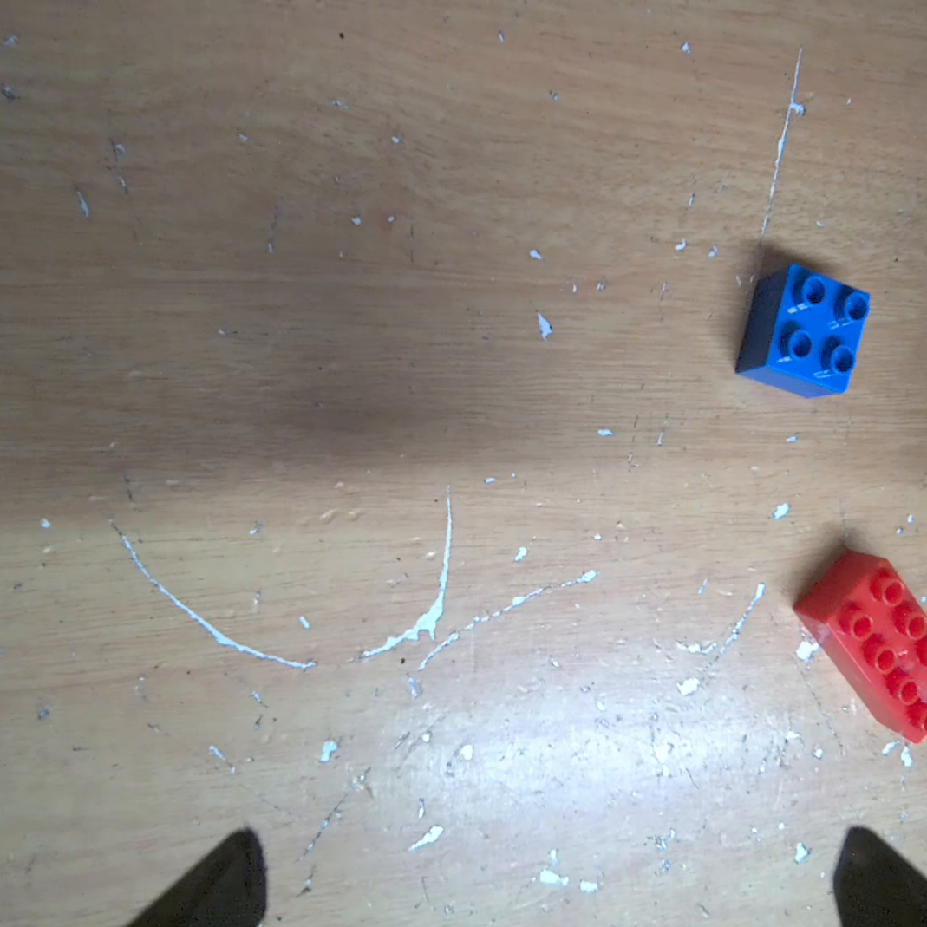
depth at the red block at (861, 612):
20.9 centimetres
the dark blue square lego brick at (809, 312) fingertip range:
17.6 centimetres
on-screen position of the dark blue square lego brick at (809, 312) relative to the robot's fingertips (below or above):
above
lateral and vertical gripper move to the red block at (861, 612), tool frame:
right: 11.9 centimetres, then down: 3.3 centimetres
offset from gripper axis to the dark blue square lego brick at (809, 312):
right: 9.2 centimetres, then up: 5.9 centimetres
